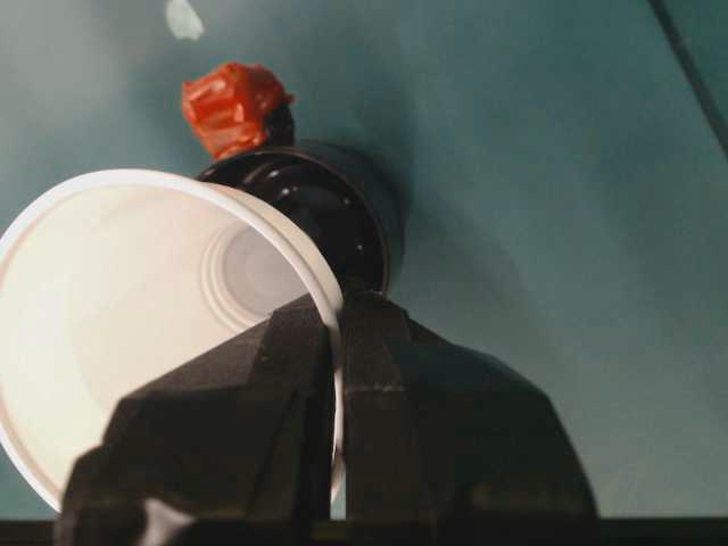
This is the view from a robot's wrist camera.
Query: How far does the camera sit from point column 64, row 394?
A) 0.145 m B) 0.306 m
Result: A
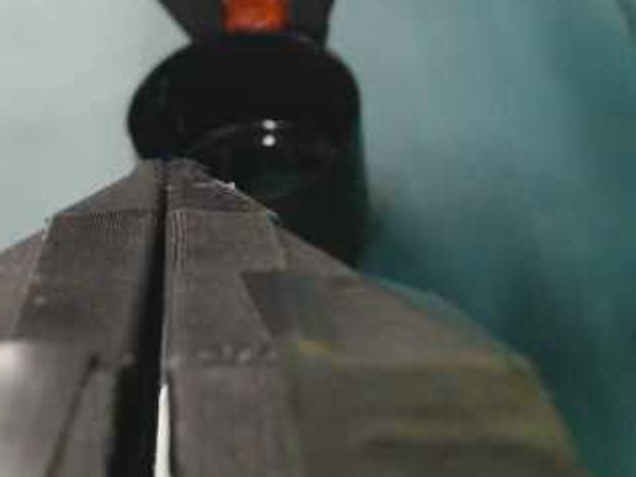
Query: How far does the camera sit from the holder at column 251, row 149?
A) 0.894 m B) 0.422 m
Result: B
